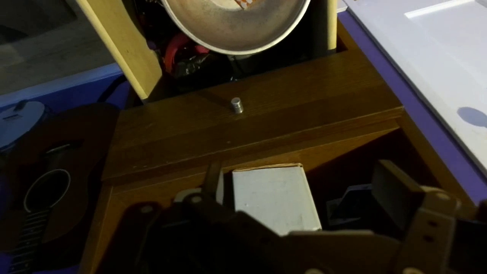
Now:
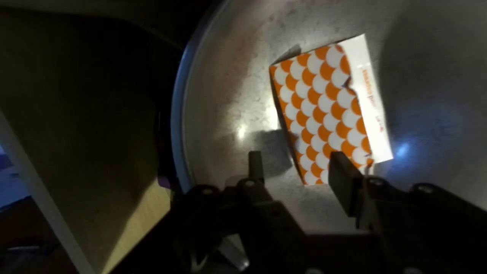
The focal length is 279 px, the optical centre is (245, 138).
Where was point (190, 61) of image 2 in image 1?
out of view
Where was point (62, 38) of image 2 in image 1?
out of view
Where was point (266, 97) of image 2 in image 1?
out of view
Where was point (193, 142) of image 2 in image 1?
out of view
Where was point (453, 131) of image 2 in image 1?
out of view
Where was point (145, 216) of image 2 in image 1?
[152, 66]
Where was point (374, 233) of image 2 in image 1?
on the gripper
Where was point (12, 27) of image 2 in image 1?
out of view
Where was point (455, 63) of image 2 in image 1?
out of view
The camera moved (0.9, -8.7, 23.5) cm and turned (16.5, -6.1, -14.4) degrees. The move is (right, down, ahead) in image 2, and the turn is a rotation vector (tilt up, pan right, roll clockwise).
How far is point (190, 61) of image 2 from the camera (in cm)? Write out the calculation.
Same point in image 1: out of view, so can't triangulate
Depth by eye ≈ 14.7 cm
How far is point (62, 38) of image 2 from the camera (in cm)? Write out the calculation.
Same point in image 1: out of view, so can't triangulate
Depth by eye ≈ 17.2 cm
